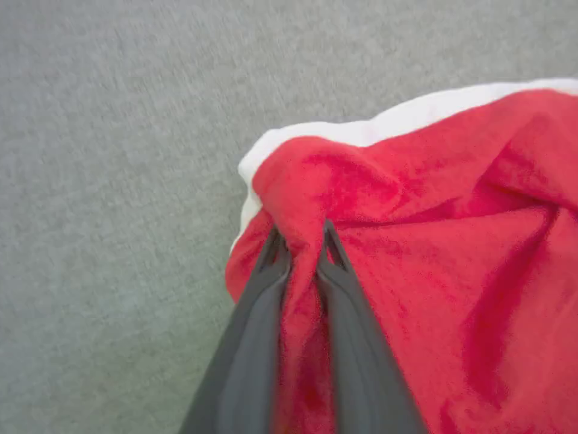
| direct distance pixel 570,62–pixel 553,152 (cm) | 5 |
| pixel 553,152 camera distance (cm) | 12 |
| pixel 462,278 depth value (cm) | 12 |
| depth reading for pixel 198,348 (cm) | 11 |
